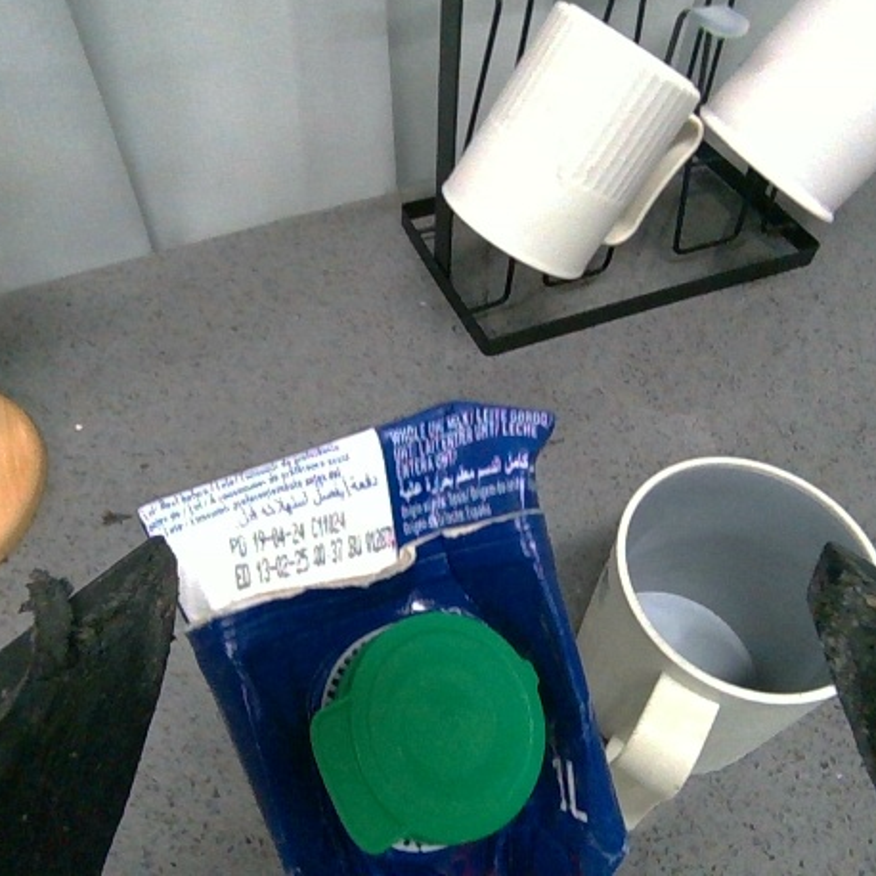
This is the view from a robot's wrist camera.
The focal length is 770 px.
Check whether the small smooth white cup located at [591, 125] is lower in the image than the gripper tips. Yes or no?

no

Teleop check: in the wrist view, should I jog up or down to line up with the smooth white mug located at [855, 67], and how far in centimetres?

up by 3.6 cm

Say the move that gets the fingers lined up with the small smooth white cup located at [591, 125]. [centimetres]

right by 6.5 cm, up by 1.7 cm

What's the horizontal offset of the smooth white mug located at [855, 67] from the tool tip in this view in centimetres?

right by 19.4 cm

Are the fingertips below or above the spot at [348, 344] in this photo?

below

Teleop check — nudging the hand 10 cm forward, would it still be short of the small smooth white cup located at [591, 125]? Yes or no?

yes

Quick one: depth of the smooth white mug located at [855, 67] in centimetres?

around 34.8 cm

